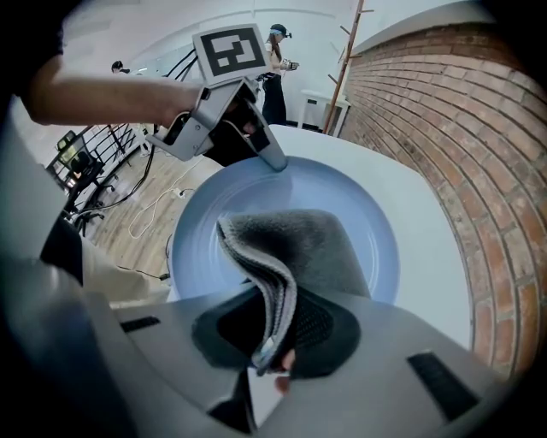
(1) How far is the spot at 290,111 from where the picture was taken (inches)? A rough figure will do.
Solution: The spot at 290,111 sits about 78 inches away.
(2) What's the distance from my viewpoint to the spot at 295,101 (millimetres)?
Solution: About 1811 millimetres from the camera.
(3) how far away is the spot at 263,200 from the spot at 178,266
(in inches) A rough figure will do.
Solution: About 5 inches apart.
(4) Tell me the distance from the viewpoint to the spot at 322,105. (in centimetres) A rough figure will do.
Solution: Depth: 174 centimetres.
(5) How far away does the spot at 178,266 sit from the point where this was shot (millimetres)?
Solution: Approximately 109 millimetres.
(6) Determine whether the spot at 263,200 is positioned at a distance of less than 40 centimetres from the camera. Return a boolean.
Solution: true
